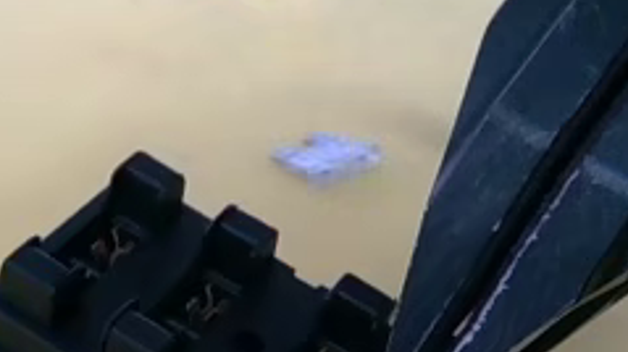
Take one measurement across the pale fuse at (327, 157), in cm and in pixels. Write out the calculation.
Real size ≈ 2.4 cm
Edge pixels: (274, 157), (379, 157)
Apparent size = 379 − 274 = 105 px
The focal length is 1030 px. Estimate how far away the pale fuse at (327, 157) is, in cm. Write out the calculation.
Distance = focal length × real size ÷ apparent size = 1030 × 2.4 ÷ 105 = 23.5 cm
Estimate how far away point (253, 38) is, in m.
0.302
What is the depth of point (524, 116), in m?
0.111
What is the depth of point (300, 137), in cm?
24.7
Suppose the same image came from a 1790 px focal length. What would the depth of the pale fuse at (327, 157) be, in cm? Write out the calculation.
Distance = focal length × real size ÷ apparent size = 1790 × 2.4 ÷ 105 = 40.9 cm
